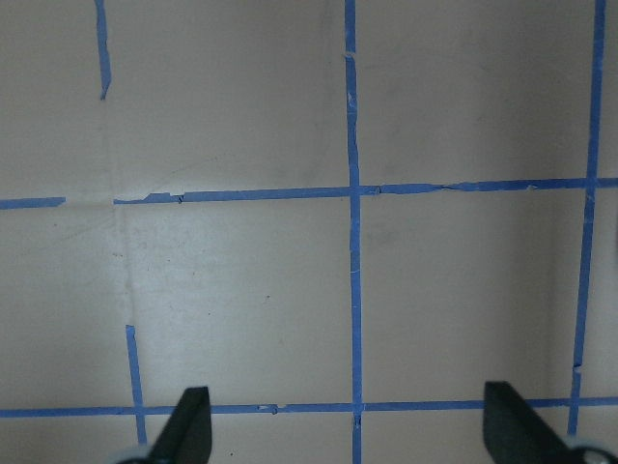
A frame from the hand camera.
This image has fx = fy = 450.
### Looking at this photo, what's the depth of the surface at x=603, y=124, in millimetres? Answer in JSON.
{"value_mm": 437}

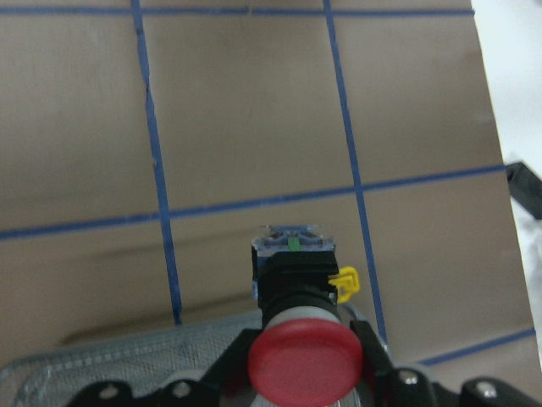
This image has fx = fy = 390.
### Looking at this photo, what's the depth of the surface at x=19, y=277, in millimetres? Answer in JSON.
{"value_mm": 383}

